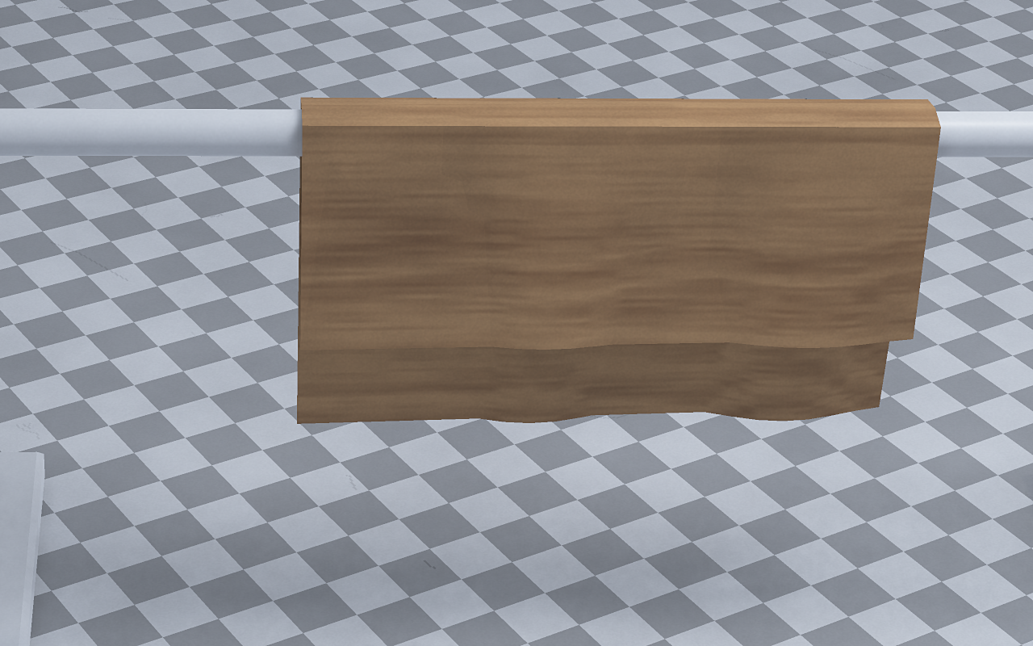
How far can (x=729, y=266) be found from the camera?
789 millimetres

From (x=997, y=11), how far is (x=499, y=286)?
0.531m

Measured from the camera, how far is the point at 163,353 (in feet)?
3.213

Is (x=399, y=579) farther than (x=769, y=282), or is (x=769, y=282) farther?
(x=399, y=579)

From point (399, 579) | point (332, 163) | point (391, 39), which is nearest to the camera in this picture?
point (332, 163)

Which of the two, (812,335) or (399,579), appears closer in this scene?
(812,335)

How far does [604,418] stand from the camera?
3.141 feet

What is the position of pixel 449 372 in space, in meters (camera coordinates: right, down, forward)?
(-0.019, 0.014, 0.821)

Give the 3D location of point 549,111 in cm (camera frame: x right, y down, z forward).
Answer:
(0.9, -5.6, 76.8)

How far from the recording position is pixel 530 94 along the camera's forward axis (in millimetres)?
1163

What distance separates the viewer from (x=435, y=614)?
860 mm

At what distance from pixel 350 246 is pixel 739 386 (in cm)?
13.0

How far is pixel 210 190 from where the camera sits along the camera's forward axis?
108.0 centimetres

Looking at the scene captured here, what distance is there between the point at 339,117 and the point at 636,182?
8.1 cm

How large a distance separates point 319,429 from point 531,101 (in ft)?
0.674

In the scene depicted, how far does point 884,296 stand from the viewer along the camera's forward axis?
0.797m

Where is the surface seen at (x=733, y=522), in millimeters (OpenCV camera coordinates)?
(68, 62, 909)

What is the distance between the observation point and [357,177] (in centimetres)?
76.5

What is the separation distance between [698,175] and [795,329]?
5.5cm

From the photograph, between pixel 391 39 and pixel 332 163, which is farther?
pixel 391 39

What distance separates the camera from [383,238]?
774 millimetres

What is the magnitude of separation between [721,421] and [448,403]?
158mm

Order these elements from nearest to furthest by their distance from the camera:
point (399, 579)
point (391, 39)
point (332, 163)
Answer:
point (332, 163) < point (399, 579) < point (391, 39)
